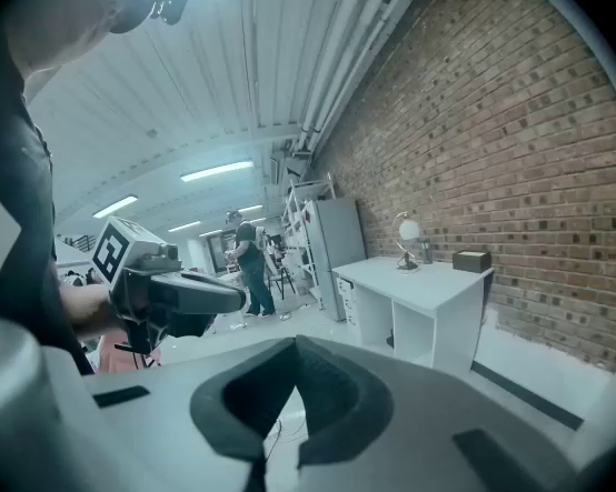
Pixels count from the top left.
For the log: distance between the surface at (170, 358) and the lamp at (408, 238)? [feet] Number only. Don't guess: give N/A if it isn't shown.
9.5
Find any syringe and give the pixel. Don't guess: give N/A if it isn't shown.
N/A
